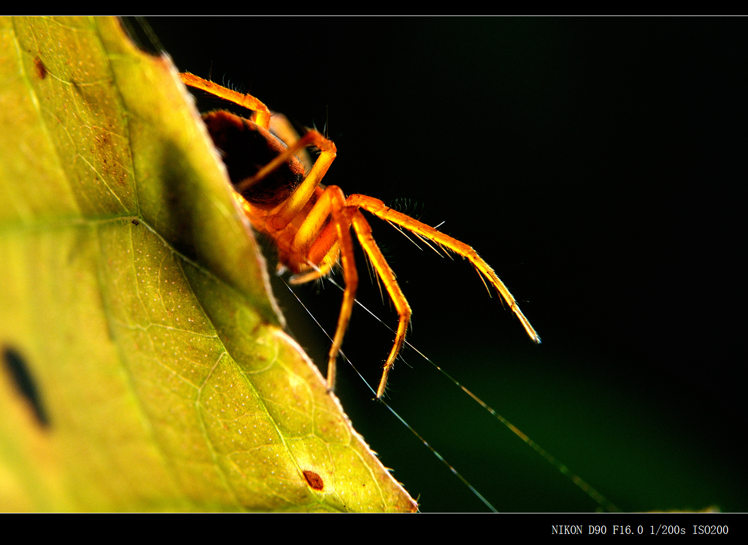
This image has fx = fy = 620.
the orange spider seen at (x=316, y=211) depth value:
1.1 in
